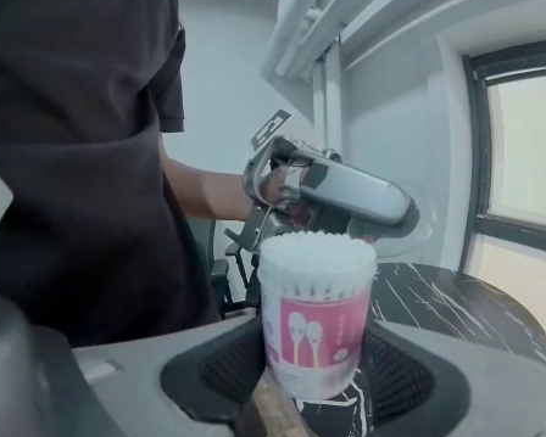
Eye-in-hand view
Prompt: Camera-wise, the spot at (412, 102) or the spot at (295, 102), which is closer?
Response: the spot at (412, 102)

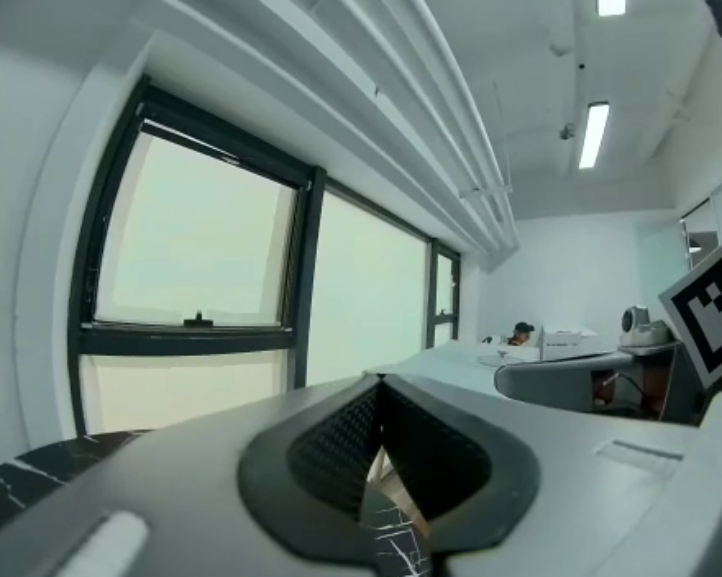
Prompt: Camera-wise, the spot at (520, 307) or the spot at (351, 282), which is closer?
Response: the spot at (351, 282)

